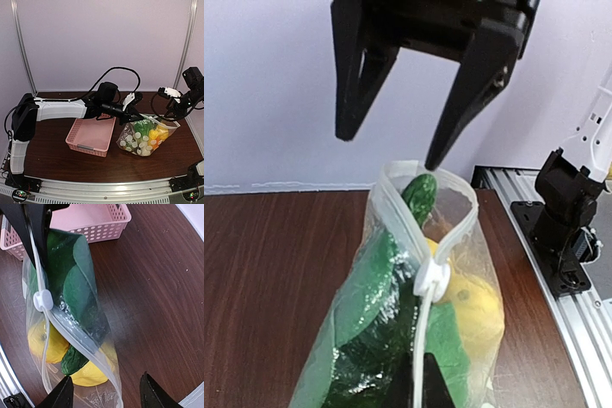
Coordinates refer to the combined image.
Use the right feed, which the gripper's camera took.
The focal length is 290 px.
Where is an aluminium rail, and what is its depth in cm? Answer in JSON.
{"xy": [602, 351], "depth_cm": 29.0}
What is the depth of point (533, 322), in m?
0.327
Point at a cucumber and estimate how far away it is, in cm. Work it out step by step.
Position in the image: (418, 196)
Edges: (405, 188), (433, 204)
Span in the image = sqrt((433 - 405)**2 + (204 - 188)**2) = 32 px
Physical span ~ 1.6 cm
Distance = focal length * physical span / span in the image = 290 * 1.6 / 32 = 14.5 cm
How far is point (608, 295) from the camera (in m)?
0.357
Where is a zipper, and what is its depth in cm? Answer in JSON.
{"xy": [420, 344], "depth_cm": 8.4}
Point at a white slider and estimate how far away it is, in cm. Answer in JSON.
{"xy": [434, 279], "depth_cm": 10.3}
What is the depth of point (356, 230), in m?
0.431
